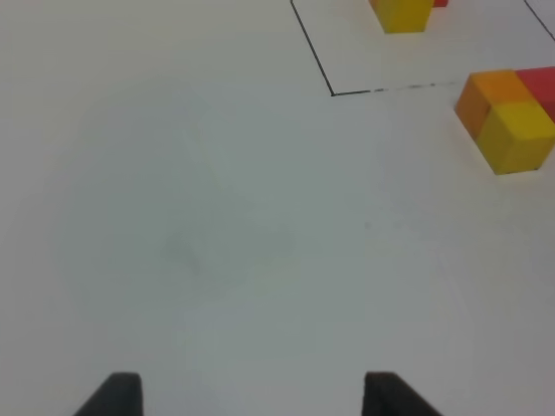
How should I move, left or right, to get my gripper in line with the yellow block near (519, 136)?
Right
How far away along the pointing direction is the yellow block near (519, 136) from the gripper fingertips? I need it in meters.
0.363 m
